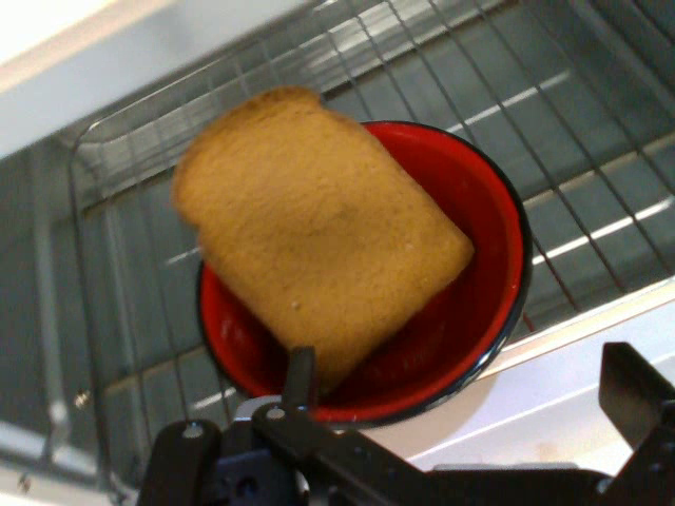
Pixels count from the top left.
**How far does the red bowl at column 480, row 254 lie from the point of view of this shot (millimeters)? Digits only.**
308

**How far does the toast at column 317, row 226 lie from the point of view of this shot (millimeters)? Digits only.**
306

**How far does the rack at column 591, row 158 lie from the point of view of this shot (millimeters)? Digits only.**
365

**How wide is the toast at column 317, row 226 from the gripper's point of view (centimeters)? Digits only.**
13.4

